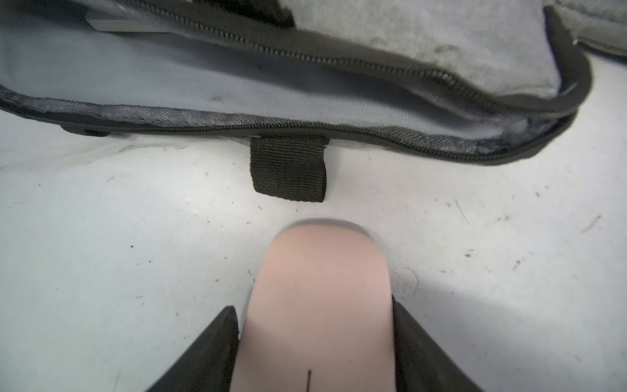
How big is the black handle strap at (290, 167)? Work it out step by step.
Actual span ≈ 3.7 cm
Edge pixels: (250, 166), (325, 169)
Apparent span = √((325 - 250)² + (169 - 166)²) = 75 px
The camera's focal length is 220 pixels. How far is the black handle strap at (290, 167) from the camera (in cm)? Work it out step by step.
Distance from the camera = focal length · actual span / apparent span = 220 · 3.7 / 75 = 10.9 cm
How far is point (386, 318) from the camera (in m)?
0.088
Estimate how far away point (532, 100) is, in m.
0.078
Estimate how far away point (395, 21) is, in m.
0.076
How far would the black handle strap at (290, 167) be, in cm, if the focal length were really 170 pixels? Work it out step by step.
Distance from the camera = focal length · actual span / apparent span = 170 · 3.7 / 75 = 8.4 cm
